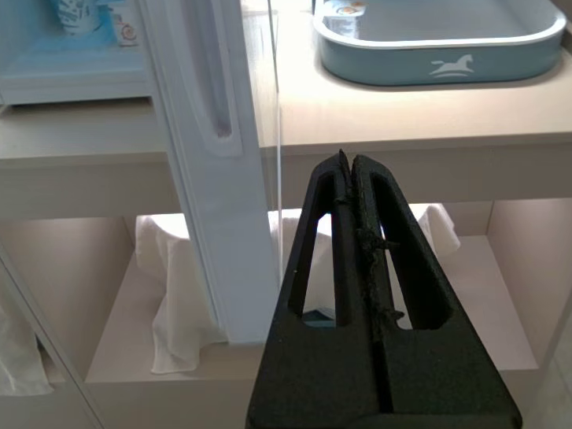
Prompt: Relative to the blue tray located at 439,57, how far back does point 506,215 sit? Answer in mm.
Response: 355

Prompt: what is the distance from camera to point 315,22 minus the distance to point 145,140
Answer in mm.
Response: 103

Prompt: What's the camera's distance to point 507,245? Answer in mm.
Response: 991

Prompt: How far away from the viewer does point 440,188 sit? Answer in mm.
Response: 617

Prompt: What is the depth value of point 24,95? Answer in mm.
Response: 670

